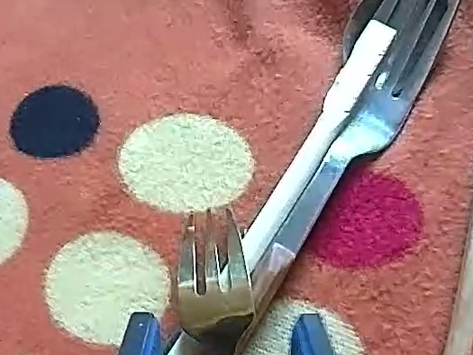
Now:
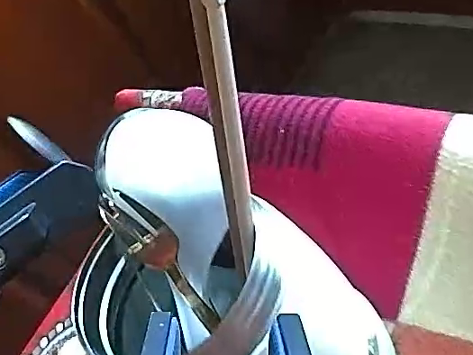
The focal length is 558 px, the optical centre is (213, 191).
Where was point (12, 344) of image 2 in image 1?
out of view
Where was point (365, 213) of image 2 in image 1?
out of view
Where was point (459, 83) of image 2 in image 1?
out of view
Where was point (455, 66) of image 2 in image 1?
out of view
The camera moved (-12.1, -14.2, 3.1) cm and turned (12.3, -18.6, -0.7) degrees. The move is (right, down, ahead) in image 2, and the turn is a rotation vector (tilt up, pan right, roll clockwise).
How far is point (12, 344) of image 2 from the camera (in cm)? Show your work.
In image 1: out of view, so can't triangulate
Depth by eye ≈ 82.0 cm
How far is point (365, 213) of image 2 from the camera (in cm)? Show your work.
In image 1: out of view, so can't triangulate
Depth by eye ≈ 27.6 cm
